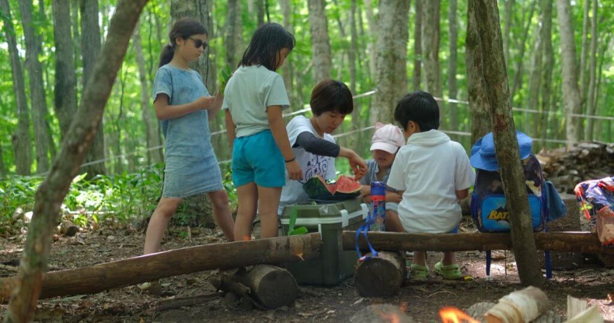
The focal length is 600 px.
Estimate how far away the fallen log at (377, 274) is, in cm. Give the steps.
Endpoints: (354, 274), (405, 274)
True size ≈ 32.7 cm
Apparent size = 405 - 354 = 51 px
Distance from the camera = focal length · true size / apparent size = 600 · 32.7 / 51 = 384.7 cm
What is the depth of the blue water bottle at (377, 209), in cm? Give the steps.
Endpoints: (378, 181), (377, 231)
True size ≈ 35.0 cm
Apparent size = √((378 - 377)² + (231 - 181)²) = 50 px
Distance from the camera = focal length · true size / apparent size = 600 · 35.0 / 50 = 420.0 cm
